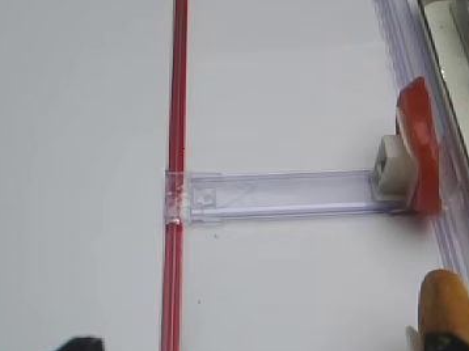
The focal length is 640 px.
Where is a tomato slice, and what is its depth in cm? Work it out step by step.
Location: (417, 127)
Opposite edges: (409, 84), (430, 213)
Size in the image = √((430 - 409)² + (213 - 84)²) = 131 px
Real size ≈ 7.9 cm
Depth = focal length × real size / size in the image = 640 × 7.9 / 131 = 38.6 cm
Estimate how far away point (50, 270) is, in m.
0.38
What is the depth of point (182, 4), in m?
0.52
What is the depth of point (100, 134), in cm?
44.3
